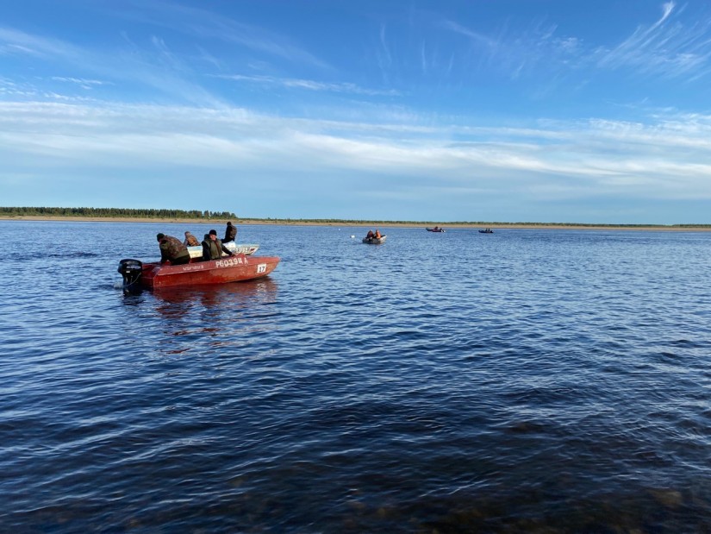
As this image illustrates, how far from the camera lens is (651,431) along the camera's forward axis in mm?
7637

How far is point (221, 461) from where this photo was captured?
670 centimetres

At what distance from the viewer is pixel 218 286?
24.2 m

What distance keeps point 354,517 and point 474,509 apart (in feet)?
4.34

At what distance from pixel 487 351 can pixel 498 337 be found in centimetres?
167

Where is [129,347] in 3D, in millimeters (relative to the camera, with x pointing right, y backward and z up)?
(-5628, -12789, -1998)

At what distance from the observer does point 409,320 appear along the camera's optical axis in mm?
16375

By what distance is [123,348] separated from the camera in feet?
41.3

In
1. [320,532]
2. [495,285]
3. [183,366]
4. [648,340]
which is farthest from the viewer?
[495,285]

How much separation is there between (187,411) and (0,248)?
163 ft

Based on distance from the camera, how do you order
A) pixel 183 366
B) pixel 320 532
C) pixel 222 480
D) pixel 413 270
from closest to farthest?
pixel 320 532, pixel 222 480, pixel 183 366, pixel 413 270

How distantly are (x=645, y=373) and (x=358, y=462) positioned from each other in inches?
278

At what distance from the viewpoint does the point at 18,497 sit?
19.1 ft

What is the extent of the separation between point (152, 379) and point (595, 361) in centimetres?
954

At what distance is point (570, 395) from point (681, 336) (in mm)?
7137

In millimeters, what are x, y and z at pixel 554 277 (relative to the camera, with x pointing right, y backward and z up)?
(11870, -30594, -617)

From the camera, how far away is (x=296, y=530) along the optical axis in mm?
5258

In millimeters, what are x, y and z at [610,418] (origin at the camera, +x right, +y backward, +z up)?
(4043, -8133, -2404)

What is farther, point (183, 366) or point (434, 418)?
point (183, 366)

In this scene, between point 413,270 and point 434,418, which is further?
point 413,270

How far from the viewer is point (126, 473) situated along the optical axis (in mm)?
6387

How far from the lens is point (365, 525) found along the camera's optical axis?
5.34m

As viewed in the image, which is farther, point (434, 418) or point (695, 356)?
point (695, 356)
